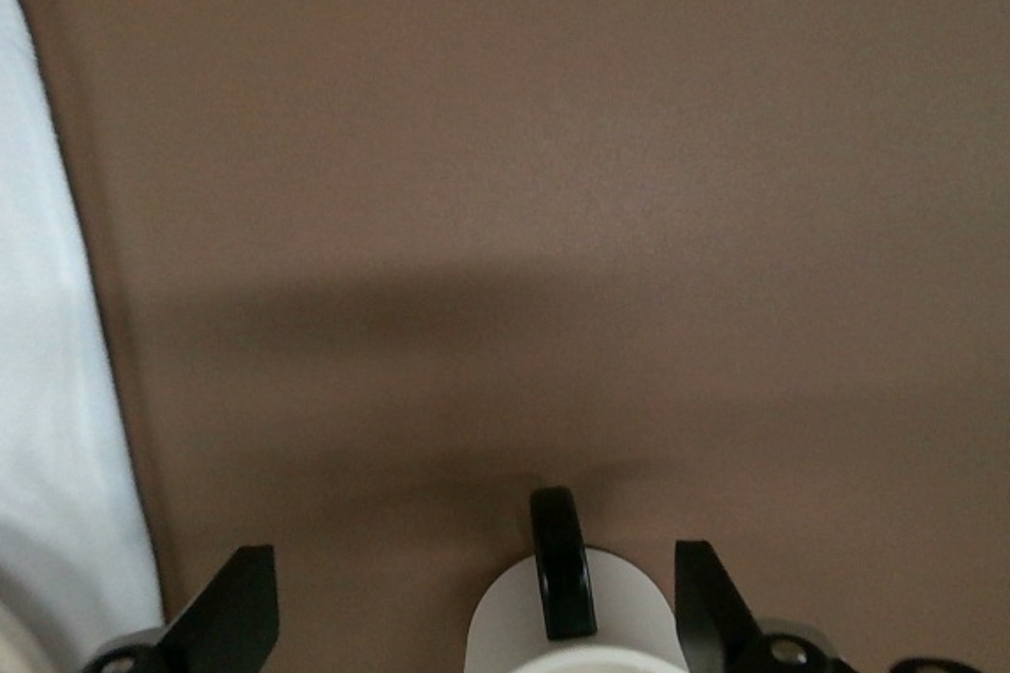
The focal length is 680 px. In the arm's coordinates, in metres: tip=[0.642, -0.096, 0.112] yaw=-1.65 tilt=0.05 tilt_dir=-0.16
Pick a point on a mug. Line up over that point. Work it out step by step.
Mug: at (548, 665)
Where the gripper would land: (490, 435)
Error right in the picture: about 0.020 m
Error up in the picture: about -0.054 m
Picture right, in the arm's axes = (cos(yaw), sin(yaw)) = (cos(-1.65), sin(-1.65)) = (-0.079, -0.997)
Picture up, in the arm's axes = (-sin(yaw), cos(yaw)) = (0.997, -0.079)
Move = error right * picture right + error up * picture up = 0.020 * (-0.079, -0.997) + (-0.054) * (0.997, -0.079) = (-0.055, -0.016) m
New position = tip + move = (0.642, -0.096) + (-0.055, -0.016) = (0.587, -0.112) m
Length of the move = sqrt((-0.055)^2 + (-0.016)^2) = 0.057 m
Lined up to begin with (within 0.02 m)? 0.057 >= 0.02, so no
